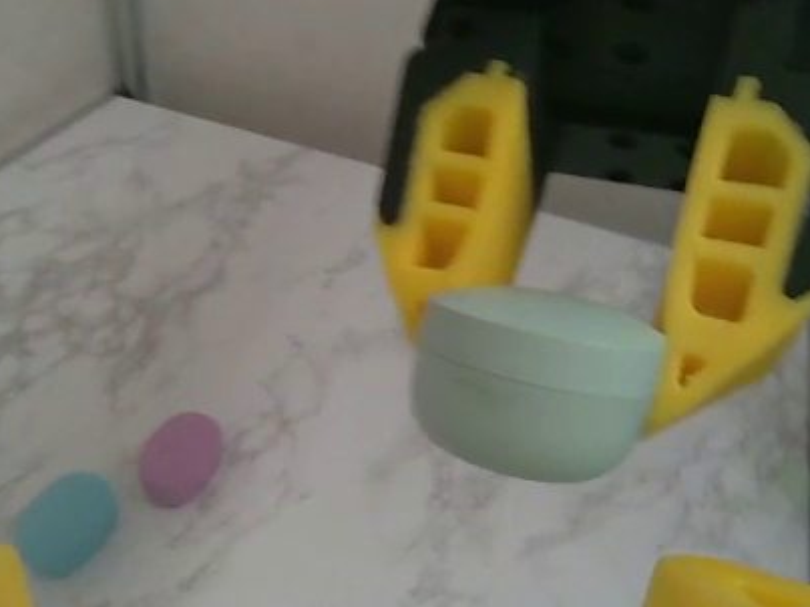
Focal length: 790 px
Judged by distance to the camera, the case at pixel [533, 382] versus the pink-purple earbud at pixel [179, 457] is closer.
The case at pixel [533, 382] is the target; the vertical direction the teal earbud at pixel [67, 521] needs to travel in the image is up.
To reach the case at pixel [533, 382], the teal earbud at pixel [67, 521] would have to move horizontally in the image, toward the right.
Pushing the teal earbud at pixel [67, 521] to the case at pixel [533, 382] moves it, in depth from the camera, closer
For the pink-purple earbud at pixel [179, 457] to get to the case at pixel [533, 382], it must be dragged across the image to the right.
